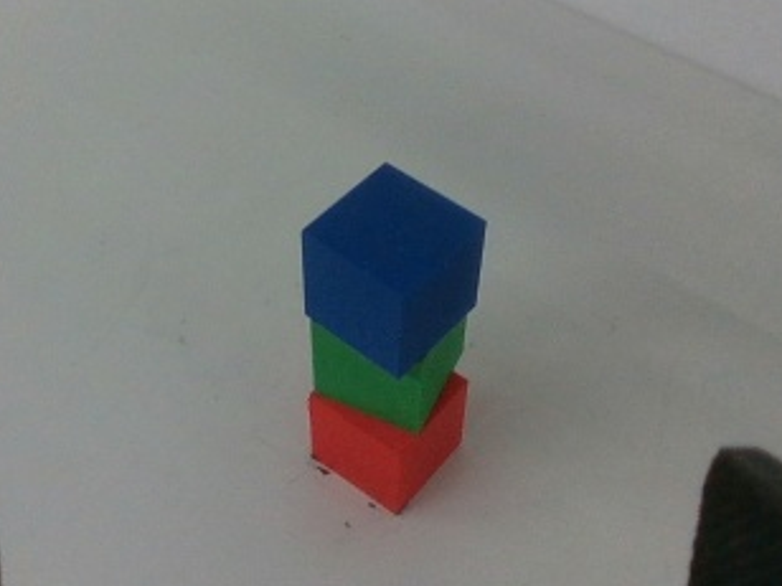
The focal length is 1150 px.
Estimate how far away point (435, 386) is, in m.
0.468
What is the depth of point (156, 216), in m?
0.634
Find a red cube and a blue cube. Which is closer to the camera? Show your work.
Red cube: pixel (387, 457), depth ≈ 48.5 cm
Blue cube: pixel (397, 242), depth ≈ 41.6 cm
Compare the depths: 41.6 < 48.5
Closer to the camera: blue cube
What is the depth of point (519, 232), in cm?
61.8
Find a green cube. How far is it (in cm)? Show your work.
Pixel: (392, 397)
Endpoints: (316, 377), (451, 375)
Size in pixels = √((451 - 316)² + (377 - 375)²) = 135 px
True size ≈ 5.6 cm
Depth = focal length × true size / size in pixels = 1150 × 5.6 / 135 = 47.7 cm
